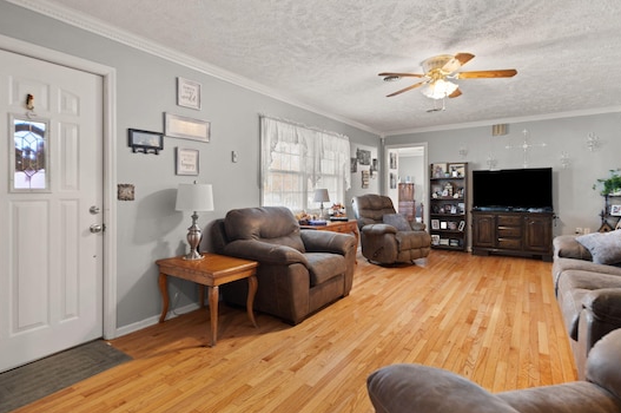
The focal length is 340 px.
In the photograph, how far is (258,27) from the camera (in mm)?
2618

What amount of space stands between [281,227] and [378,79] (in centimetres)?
205

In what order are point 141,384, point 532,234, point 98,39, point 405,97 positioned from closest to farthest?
point 141,384 → point 98,39 → point 405,97 → point 532,234

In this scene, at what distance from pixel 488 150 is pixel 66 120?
21.2 feet

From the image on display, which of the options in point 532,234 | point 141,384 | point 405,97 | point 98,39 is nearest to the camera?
point 141,384

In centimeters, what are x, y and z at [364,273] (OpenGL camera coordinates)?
(76, -94, -485)

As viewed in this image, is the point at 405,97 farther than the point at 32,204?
Yes

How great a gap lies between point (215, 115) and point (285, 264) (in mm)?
1795

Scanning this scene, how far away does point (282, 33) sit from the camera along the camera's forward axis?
2730mm

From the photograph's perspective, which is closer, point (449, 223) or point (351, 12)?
point (351, 12)

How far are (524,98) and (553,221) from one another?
230cm

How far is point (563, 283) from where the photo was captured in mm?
2684

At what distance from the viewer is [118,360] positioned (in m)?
2.35

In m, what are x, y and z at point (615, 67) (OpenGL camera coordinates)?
(3.21, 1.47, -3.61)

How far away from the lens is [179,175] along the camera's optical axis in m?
3.17

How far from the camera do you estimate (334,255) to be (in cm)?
354

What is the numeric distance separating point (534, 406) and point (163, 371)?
2072 millimetres

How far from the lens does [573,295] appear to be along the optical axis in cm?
229

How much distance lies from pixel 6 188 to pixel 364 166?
5.52 metres

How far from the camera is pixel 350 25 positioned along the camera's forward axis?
8.50 ft

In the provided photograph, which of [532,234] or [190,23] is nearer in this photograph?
[190,23]

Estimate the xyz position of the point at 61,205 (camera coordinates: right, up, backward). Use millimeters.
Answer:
(-1821, 7, -2388)

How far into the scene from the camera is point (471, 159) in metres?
6.51
